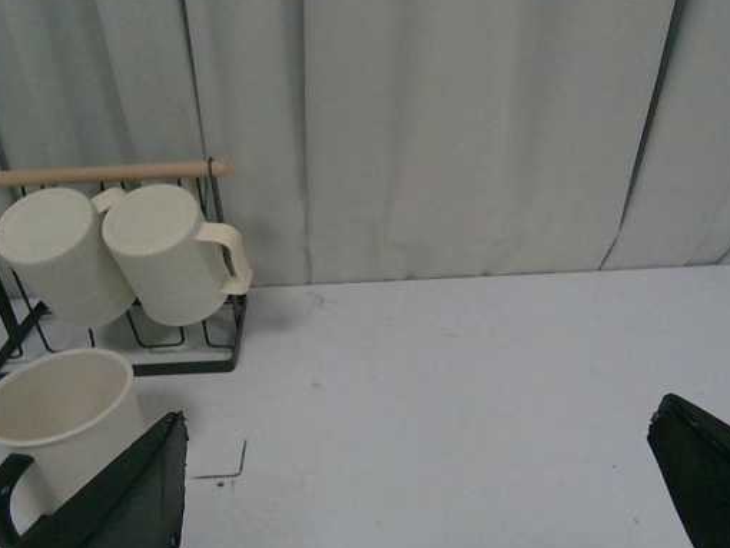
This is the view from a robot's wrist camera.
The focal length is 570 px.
Need to know the nearer one: the spot at (x=387, y=252) or the spot at (x=132, y=488).
A. the spot at (x=132, y=488) B. the spot at (x=387, y=252)

A

What's the z-distance of the spot at (x=457, y=306) from the camera?
A. 2334 mm B. 1198 mm C. 615 mm

C

Is the spot at (x=47, y=455) more than 200 mm from where the picture was taken?
A. No B. Yes

B

How far does the camera sit from the spot at (x=361, y=246)?
A. 1006 mm B. 624 mm C. 388 mm D. 1619 mm

B

Tell me how far it is between the spot at (x=132, y=488) and the spot at (x=387, y=252).
A. 1067 mm B. 154 mm C. 294 mm D. 560 mm

D

Has the spot at (x=213, y=281) got more than 200 mm of space between it and the camera?
A. Yes B. No

A

Check: the spot at (x=79, y=494) nearer than 50 mm to camera?
A. No B. Yes

A

